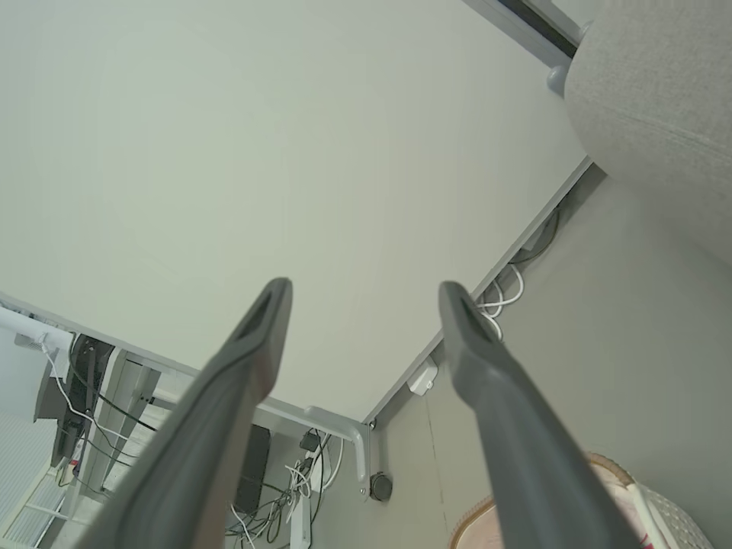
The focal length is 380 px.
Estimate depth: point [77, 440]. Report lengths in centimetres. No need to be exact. Around 127 centimetres.
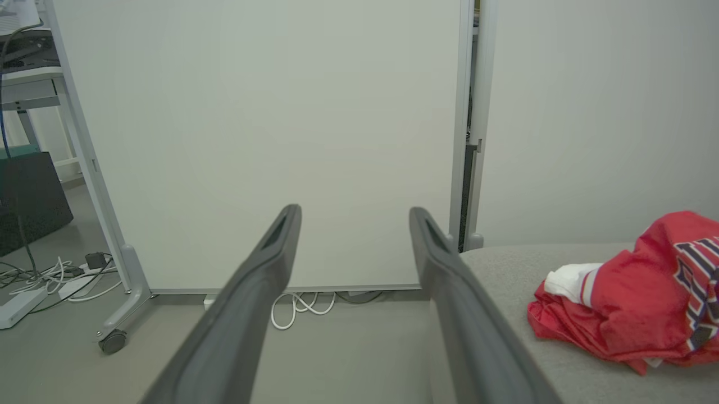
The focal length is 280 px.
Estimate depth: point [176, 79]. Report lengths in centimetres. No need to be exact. Around 66 centimetres.
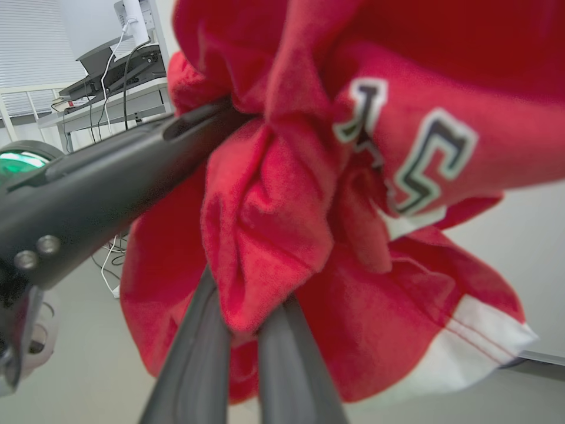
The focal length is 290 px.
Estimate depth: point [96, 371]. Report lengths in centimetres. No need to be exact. Around 79 centimetres.
